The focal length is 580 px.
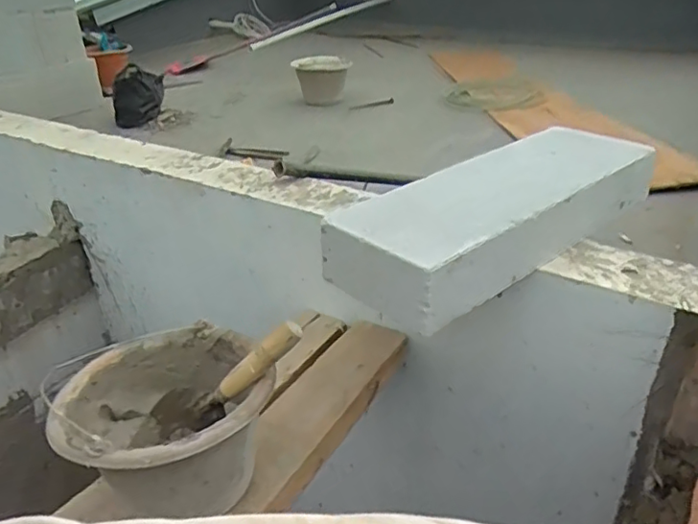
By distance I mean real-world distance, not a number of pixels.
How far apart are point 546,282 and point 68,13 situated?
192.7cm

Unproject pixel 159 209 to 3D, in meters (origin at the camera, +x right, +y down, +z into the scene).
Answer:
(-0.404, -0.112, 1.239)

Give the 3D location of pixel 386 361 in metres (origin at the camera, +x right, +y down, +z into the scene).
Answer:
(0.062, 0.162, 0.947)

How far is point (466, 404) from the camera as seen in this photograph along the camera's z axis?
1.011m

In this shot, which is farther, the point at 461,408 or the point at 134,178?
the point at 134,178

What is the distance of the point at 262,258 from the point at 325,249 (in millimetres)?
385

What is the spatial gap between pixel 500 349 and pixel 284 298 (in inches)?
17.50

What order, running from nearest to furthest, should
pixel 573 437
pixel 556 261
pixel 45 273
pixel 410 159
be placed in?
pixel 556 261, pixel 573 437, pixel 45 273, pixel 410 159

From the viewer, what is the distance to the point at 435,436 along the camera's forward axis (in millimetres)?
1053

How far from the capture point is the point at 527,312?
889 millimetres

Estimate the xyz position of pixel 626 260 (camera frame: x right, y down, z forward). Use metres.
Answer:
(0.410, -0.002, 0.857)

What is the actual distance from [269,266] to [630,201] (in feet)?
2.184

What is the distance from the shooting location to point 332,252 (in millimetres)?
783

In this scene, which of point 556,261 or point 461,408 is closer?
point 556,261

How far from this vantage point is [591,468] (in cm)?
94.3

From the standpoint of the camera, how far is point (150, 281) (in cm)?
135.1

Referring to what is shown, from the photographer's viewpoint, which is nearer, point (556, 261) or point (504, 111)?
point (556, 261)

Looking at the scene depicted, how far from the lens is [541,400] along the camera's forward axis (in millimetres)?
954

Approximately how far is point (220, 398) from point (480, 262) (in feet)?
1.161

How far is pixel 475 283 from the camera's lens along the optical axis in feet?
2.398

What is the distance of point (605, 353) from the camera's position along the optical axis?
0.842 meters

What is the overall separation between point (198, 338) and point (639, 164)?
0.740 metres

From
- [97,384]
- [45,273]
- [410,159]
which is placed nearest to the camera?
[97,384]
